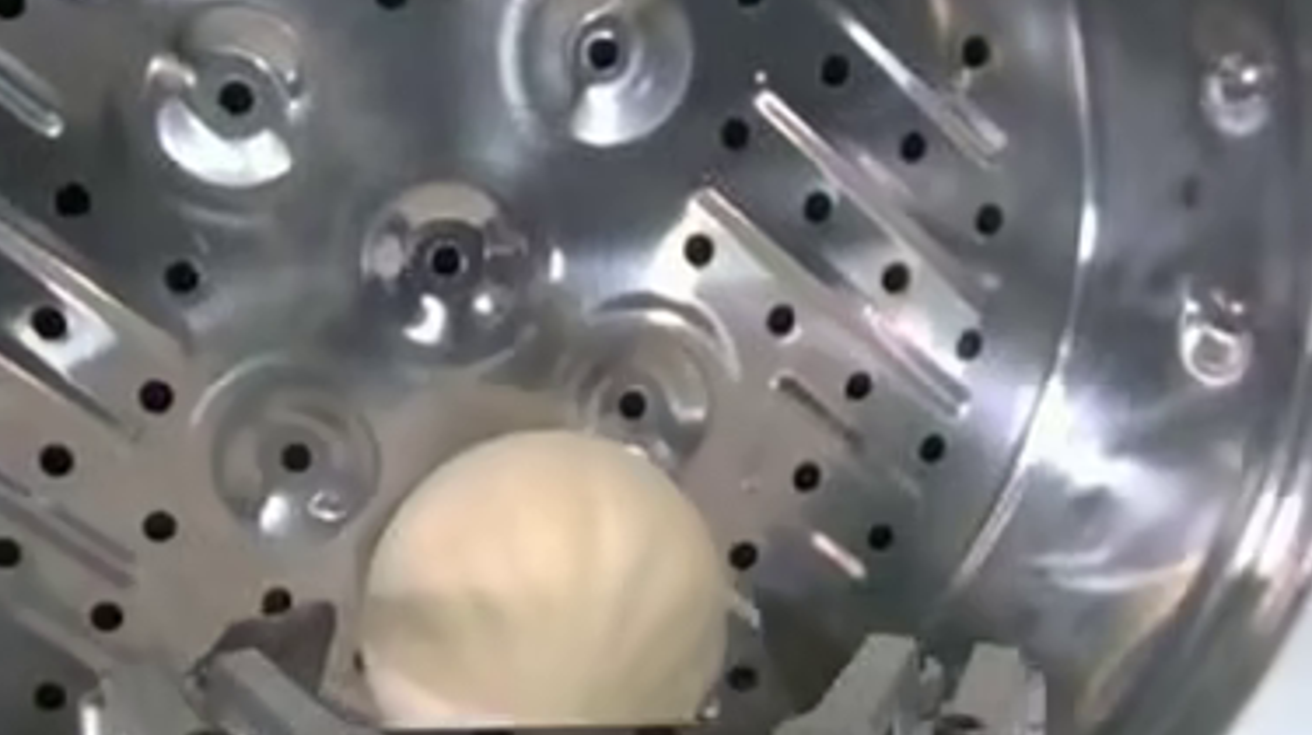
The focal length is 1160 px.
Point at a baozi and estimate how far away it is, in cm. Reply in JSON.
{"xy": [540, 589], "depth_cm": 24.1}
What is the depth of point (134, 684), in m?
0.178
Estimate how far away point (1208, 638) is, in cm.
20.4
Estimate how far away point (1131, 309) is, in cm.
24.1
